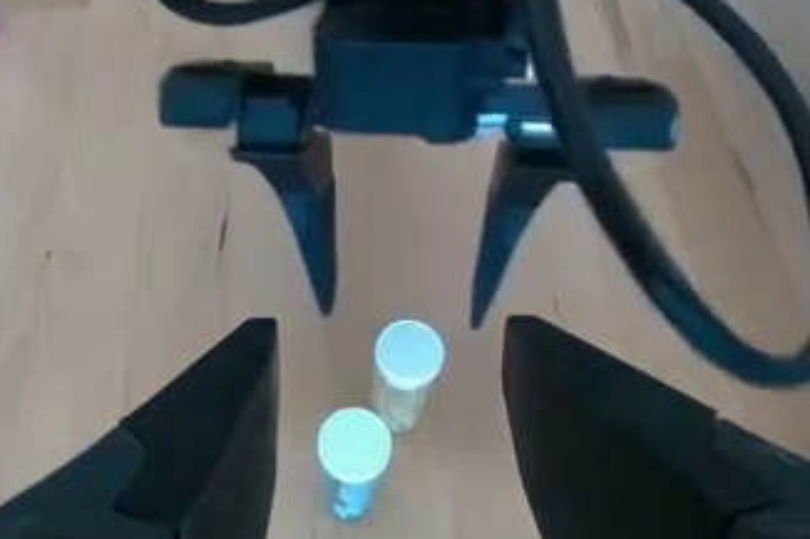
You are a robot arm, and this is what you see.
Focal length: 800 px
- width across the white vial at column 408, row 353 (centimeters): 2.5
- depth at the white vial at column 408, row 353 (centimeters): 31.5
